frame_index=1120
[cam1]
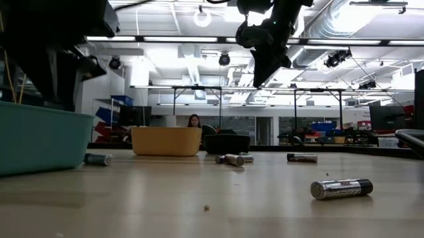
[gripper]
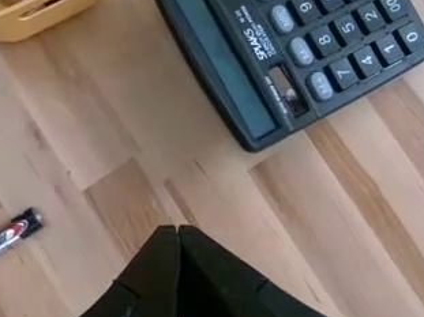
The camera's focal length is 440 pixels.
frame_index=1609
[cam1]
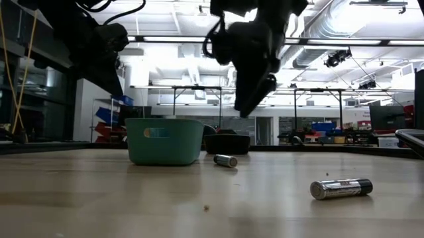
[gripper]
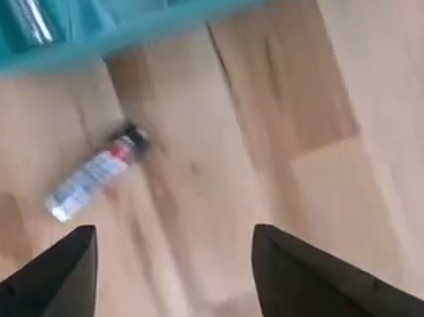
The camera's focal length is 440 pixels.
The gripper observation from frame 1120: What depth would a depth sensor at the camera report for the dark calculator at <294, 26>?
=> 0.265 meters
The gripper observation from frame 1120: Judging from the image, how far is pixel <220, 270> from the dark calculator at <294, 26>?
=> 0.213 meters
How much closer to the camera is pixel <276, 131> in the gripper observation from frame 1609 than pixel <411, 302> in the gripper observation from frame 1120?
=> 0.100 meters
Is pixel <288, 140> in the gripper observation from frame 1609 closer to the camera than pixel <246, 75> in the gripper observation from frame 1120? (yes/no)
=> yes
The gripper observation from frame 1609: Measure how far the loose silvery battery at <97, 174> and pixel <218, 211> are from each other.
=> 0.053 meters
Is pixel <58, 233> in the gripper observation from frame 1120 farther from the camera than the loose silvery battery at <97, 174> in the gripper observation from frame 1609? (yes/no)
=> yes
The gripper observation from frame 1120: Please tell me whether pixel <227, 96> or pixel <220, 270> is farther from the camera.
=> pixel <227, 96>
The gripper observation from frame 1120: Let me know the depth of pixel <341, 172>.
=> 0.287 meters
